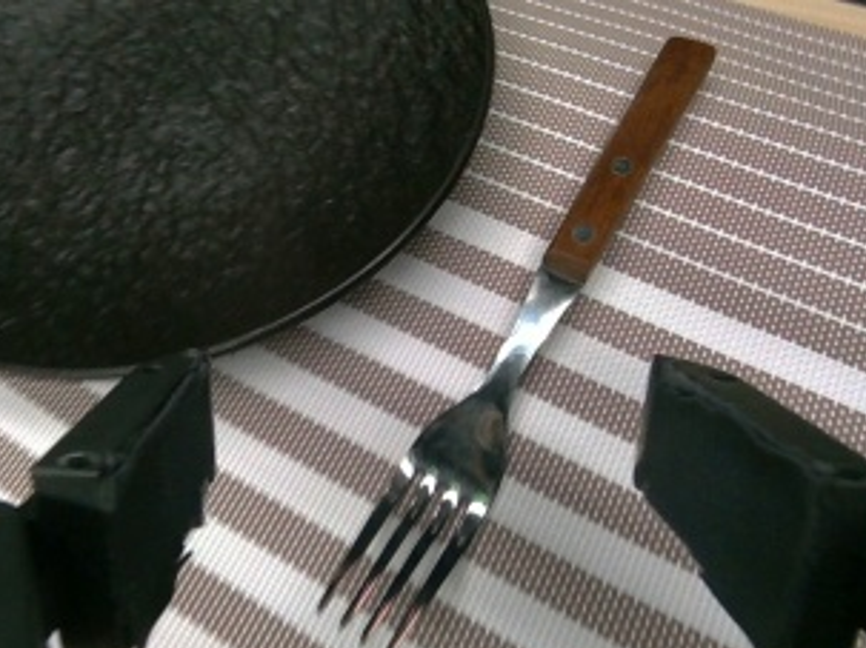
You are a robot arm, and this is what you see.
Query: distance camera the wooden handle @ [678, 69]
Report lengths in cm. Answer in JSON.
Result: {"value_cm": 19}
